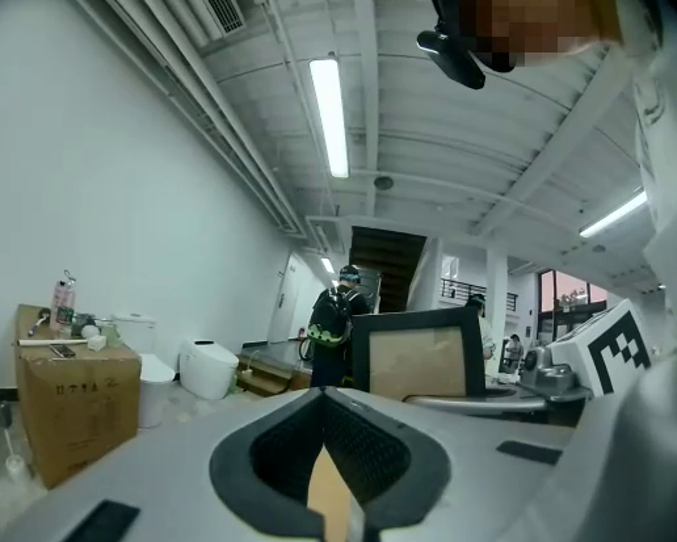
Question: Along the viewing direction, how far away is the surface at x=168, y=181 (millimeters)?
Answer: 1245mm

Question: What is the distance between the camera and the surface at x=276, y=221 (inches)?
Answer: 119.0in

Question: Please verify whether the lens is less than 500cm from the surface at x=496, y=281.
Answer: yes

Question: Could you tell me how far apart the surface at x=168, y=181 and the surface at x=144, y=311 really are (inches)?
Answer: 43.0in

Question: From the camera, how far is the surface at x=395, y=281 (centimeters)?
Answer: 381.6cm

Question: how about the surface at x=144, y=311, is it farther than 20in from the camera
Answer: yes

